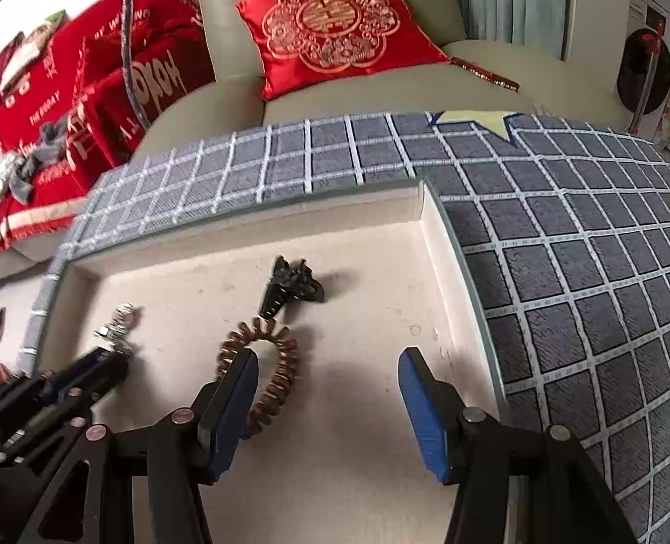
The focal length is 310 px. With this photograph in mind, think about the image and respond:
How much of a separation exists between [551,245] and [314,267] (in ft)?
0.52

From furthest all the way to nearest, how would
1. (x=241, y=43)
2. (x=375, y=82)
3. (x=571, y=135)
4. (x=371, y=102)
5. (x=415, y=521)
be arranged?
(x=241, y=43) > (x=375, y=82) > (x=371, y=102) > (x=571, y=135) > (x=415, y=521)

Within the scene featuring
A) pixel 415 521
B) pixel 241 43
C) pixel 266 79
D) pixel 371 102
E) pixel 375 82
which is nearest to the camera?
pixel 415 521

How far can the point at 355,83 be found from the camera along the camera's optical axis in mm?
524

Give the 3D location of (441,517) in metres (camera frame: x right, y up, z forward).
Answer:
(0.049, -0.111, 0.102)

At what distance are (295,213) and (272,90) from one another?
0.54 meters

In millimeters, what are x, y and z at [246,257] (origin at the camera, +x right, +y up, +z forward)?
(-58, 10, 197)

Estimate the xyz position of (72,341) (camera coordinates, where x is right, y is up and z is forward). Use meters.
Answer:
(-0.214, -0.056, 0.182)

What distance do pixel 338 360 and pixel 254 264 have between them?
0.08 m

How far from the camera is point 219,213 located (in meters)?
0.18

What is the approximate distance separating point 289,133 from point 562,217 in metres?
0.25

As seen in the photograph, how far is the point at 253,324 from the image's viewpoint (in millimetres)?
146

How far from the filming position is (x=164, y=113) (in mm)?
514

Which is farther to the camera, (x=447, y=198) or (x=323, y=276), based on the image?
(x=447, y=198)

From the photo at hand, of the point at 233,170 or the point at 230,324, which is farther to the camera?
the point at 233,170

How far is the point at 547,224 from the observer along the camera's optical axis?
0.18 m

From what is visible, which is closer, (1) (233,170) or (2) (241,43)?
(1) (233,170)

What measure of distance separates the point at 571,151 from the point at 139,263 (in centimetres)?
39.1

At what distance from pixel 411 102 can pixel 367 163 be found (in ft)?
1.00

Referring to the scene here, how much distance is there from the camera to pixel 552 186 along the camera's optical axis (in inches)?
7.77

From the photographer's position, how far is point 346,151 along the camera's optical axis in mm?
250

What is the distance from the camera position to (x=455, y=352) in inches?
5.66

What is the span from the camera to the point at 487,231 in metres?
0.18
